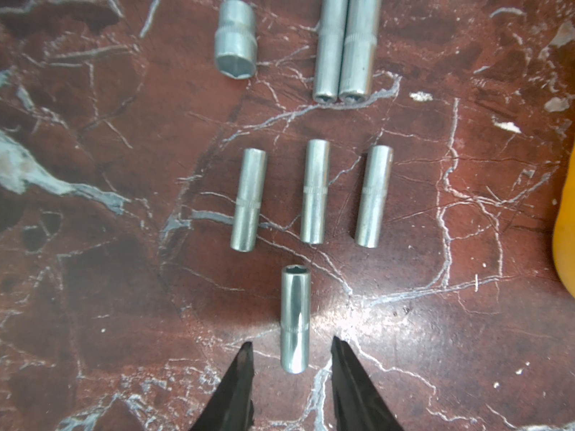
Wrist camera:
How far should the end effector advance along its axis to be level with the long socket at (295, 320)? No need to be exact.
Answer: The long socket at (295, 320) is 2 centimeters ahead.
